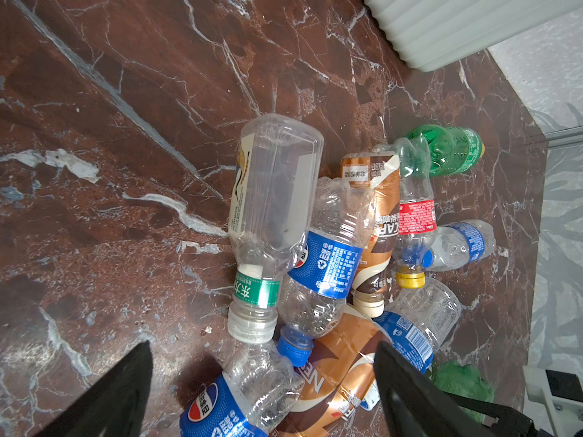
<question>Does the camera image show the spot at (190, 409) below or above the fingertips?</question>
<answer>below</answer>
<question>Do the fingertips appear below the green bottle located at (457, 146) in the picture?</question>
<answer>yes</answer>
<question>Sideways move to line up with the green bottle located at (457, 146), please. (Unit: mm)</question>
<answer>240 mm right</answer>
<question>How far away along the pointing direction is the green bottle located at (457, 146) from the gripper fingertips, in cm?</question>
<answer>23.9 cm</answer>
